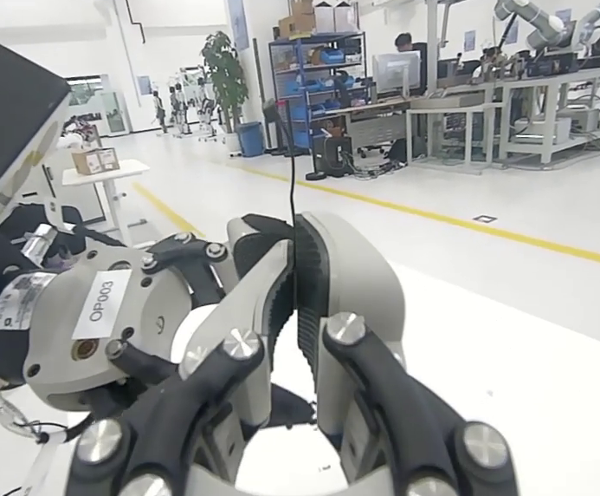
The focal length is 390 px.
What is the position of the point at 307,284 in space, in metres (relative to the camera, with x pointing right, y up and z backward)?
(0.002, -0.010, -0.113)

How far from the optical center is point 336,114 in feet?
13.93

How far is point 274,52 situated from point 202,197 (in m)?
2.15

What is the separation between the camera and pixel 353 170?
432.6cm

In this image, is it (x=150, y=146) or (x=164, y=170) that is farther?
(x=150, y=146)

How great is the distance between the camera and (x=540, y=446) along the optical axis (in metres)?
0.38

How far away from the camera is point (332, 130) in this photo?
14.655 feet

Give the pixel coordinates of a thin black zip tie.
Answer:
(293,187)

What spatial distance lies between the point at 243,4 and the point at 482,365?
16.987 ft

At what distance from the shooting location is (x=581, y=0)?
4.74m

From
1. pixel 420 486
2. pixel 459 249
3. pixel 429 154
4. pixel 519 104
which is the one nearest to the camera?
pixel 420 486

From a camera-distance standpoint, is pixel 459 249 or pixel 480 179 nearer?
pixel 459 249

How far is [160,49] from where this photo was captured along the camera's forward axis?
21.432 feet

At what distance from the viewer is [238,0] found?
4600 millimetres

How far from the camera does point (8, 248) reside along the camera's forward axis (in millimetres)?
187

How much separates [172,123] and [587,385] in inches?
280.49

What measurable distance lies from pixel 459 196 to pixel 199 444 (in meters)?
3.46

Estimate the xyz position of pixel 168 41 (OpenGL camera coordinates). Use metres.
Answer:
(-2.294, 3.613, -6.532)
